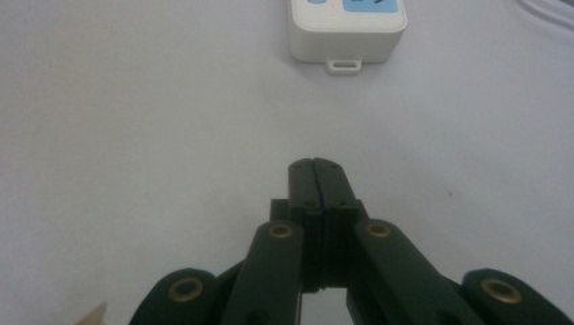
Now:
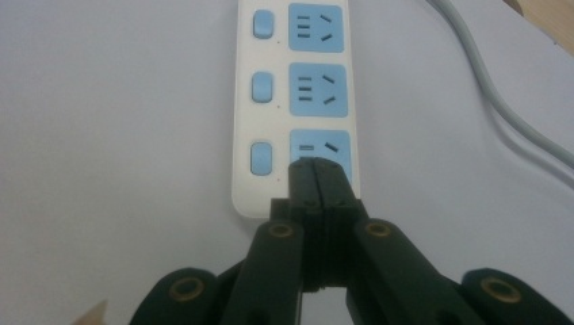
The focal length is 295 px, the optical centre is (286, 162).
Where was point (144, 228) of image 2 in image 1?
[207, 70]
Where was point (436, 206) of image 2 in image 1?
[474, 56]
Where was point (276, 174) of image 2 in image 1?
[330, 1]
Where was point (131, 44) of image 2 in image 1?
out of view
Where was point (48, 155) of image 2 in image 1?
[119, 19]
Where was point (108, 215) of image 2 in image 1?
[175, 61]
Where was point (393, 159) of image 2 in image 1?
[427, 22]
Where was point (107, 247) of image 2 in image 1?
[174, 84]
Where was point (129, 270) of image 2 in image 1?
[195, 101]
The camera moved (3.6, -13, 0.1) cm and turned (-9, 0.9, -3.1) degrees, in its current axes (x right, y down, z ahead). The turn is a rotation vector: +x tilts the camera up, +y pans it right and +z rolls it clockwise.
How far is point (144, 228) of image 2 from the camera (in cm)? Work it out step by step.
In image 1: (207, 70)
Lens distortion: small
Without the rotation = (207, 70) rotated by (9, -0.9, 3.1) degrees = (203, 11)
Disparity in y = 11 - 228 = -217 px
Pixels from centre = 11 - 162 = -151 px
Depth = (focal length · move down - pixels from centre · move ahead) / disparity = (295 · (-13) - (-151) · 0.1) / (-217) = (-3835 - (-15.1)) / (-217) = -3819.9 / (-217) = 17.6 cm
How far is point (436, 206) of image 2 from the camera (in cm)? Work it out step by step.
In image 1: (474, 56)
Lens distortion: small
Without the rotation = (474, 56) rotated by (9, -0.9, 3.1) degrees = (487, 13)
Disparity in y = 13 - 206 = -193 px
Pixels from centre = 13 - 162 = -149 px
Depth = (focal length · move down - pixels from centre · move ahead) / disparity = (295 · (-13) - (-149) · 0.1) / (-193) = (-3835 - (-14.9)) / (-193) = -3820.1 / (-193) = 19.8 cm
